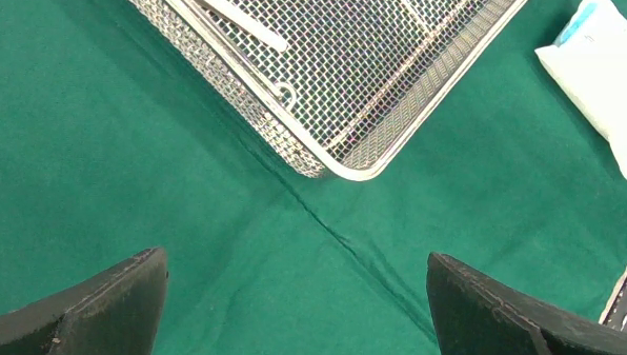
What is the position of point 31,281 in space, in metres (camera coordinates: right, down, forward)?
(-0.165, 0.061, 0.256)

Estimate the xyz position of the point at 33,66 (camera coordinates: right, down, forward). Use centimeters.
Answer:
(-16.9, -6.6, 27.2)

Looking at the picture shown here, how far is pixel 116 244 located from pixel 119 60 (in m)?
0.12

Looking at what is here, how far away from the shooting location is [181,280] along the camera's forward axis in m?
0.29

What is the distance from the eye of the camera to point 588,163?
44.3 centimetres

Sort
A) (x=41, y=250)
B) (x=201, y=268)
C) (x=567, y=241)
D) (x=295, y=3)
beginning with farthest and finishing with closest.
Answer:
(x=567, y=241) > (x=295, y=3) > (x=201, y=268) > (x=41, y=250)

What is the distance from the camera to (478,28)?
0.36m

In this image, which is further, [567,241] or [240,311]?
[567,241]

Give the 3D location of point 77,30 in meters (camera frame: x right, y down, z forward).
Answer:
(-0.147, -0.092, 0.284)

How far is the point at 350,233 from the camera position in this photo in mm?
336

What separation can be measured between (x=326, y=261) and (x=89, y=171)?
16.9 centimetres

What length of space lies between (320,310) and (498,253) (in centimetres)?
17.0

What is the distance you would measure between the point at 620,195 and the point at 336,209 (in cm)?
31.2

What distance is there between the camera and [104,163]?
11.00 inches

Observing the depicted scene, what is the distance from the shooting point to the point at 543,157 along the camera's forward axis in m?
0.42

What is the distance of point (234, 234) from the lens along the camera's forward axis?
30.5cm

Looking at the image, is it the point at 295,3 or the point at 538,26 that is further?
the point at 538,26

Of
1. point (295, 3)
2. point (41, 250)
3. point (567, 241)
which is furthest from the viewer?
point (567, 241)

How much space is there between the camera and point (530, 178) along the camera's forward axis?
412 millimetres

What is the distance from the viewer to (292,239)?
0.32m

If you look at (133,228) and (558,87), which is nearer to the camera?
(133,228)

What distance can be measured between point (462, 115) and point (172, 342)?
28.8cm

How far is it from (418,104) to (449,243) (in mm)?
120
